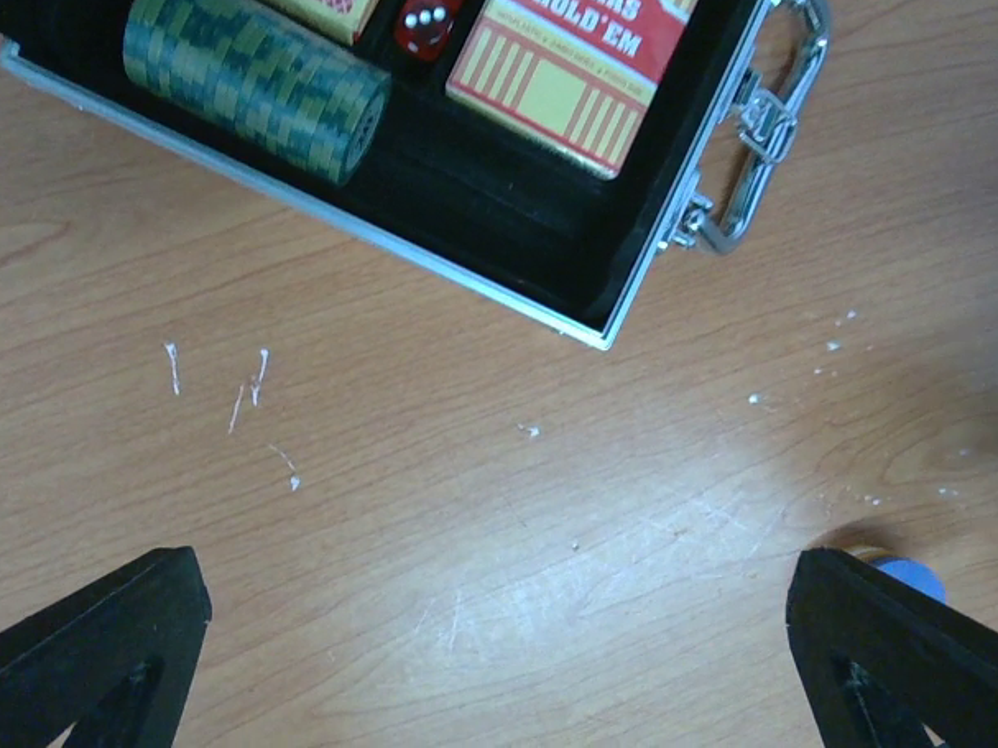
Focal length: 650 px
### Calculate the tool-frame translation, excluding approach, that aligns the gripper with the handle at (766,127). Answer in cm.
Right: 10.0 centimetres, then up: 4.9 centimetres

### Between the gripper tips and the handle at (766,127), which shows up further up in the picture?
The handle at (766,127)

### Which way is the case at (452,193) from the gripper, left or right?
Left

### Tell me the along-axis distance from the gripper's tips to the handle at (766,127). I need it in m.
0.179 metres

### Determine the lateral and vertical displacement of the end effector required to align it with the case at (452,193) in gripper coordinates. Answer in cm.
Left: 1.6 centimetres, then up: 2.7 centimetres

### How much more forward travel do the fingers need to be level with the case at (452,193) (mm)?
163 millimetres

